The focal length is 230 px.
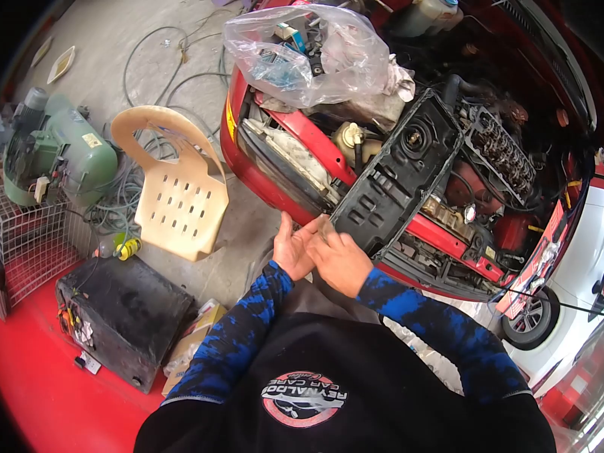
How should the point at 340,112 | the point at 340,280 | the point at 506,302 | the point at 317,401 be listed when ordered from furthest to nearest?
the point at 506,302
the point at 340,112
the point at 340,280
the point at 317,401

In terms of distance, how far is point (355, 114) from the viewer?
1.566 feet

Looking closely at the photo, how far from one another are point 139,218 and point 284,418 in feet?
2.998

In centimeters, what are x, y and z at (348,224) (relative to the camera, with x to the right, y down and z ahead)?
(9.8, -0.5, 48.8)

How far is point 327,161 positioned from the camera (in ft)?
1.612

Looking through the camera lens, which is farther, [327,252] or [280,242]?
[280,242]

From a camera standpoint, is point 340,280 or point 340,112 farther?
point 340,112

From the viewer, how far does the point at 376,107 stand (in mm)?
429

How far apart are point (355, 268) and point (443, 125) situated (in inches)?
16.16

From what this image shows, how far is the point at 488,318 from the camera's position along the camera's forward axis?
65.84 inches

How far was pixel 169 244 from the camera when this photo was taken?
797 millimetres

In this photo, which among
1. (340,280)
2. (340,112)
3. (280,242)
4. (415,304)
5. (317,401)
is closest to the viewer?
(317,401)

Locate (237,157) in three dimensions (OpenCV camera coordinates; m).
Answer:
(-0.181, -0.192, 0.612)

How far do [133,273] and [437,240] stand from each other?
4.555 ft

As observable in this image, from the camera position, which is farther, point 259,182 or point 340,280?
point 259,182

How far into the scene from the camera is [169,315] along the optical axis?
95.2 cm

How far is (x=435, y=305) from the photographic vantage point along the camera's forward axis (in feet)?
1.020

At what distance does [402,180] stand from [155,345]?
41.39 inches

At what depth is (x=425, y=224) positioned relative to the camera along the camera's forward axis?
1.777 feet

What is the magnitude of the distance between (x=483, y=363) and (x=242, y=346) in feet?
1.270

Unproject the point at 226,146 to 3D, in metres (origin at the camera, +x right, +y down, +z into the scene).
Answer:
(-0.221, -0.229, 0.617)

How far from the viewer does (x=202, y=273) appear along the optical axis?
1229 millimetres

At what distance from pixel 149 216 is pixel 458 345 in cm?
101.5
